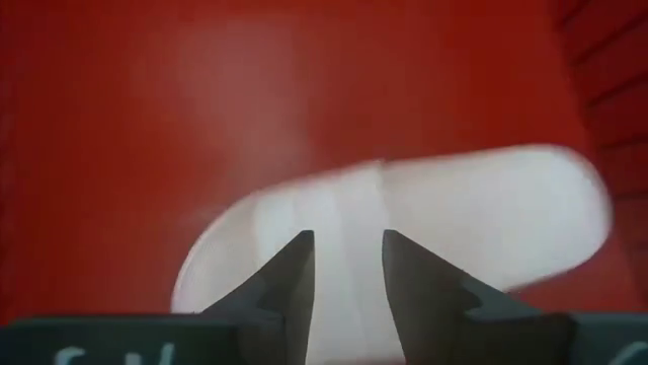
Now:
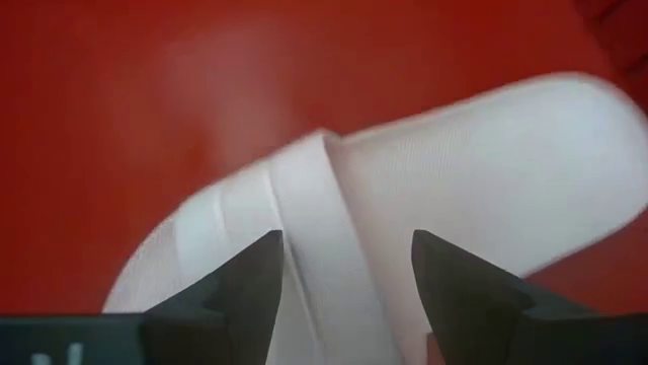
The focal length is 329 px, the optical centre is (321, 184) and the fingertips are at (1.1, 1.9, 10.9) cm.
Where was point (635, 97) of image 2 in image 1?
[595, 166]
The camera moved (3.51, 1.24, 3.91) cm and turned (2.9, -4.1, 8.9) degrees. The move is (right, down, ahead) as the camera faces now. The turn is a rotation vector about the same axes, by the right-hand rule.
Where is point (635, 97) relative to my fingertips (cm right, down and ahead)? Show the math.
Match in image 1: (595, 166)
Lens distortion: small
With the camera's turn undone = (595, 166) rotated by (-2.9, 4.1, -8.9) degrees = (631, 135)
Shift in y = 135 − 97 = 38 px
Pixels from centre = 135 − 184 = -49 px
Depth = (focal length × move down − pixels from centre × move ahead) / shift = (329 × 1.24 − (-49) × 3.91) / 38 = (407.96 − (-191.59)) / 38 = 599.55 / 38 = 15.8 cm
Right of the camera ≈ 15.3 cm
Down from the camera ≈ -4.2 cm
Offset = (right, down, depth) − fingertips = (15.3, -4.2, 15.8) − (1.1, 1.9, 10.9) = (14.2, -6.1, 4.9) cm
Would closing now pinch that exact spot? no
